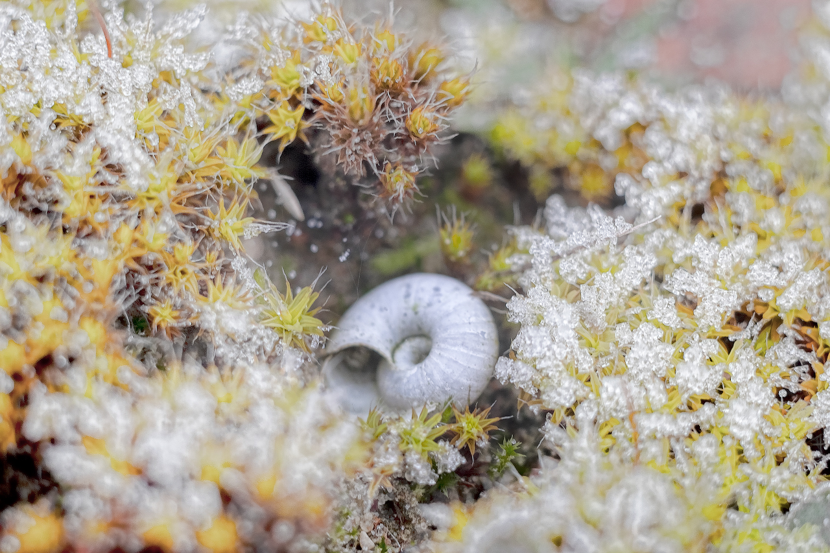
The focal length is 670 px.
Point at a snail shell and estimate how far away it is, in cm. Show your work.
Pixel: (412, 346)
Endpoints: (323, 369), (494, 325)
Apparent size = sqrt((494 - 323)**2 + (369 - 325)**2) = 177 px
Physical size ~ 1.6 cm
Depth = focal length * physical size / apparent size = 670 * 1.6 / 177 = 6.1 cm
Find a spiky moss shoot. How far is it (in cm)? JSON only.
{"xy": [290, 312], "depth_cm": 5.4}
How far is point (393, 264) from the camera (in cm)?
6.9
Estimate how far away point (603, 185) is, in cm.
7.1
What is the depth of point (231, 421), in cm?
4.8
